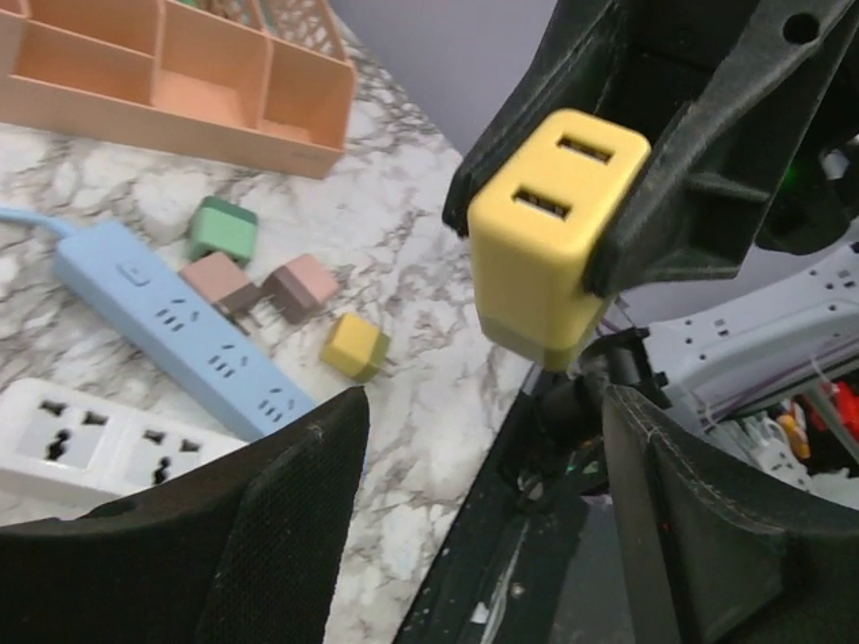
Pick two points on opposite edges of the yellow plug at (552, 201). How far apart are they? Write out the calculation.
True span ~ 5.6 cm
Edges: (510, 350), (579, 111)
Span in pixels = sqrt((579 - 510)**2 + (350 - 111)**2) = 249 px
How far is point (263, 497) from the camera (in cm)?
8.4
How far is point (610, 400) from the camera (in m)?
0.139
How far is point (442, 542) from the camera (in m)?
0.472
